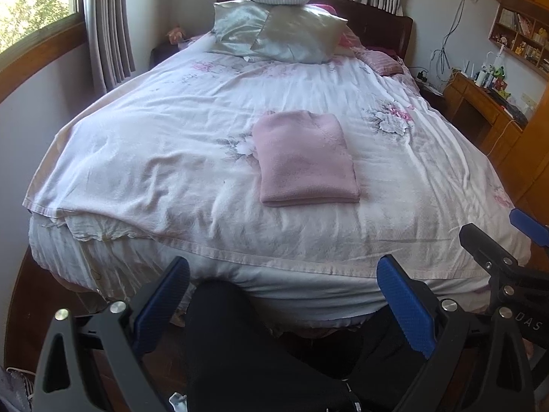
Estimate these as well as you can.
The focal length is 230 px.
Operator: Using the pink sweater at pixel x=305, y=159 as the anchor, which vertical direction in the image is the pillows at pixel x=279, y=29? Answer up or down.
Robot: Up
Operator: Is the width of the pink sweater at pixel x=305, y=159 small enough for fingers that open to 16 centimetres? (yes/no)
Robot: No
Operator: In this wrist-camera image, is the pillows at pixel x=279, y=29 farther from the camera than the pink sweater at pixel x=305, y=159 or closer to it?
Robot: Farther
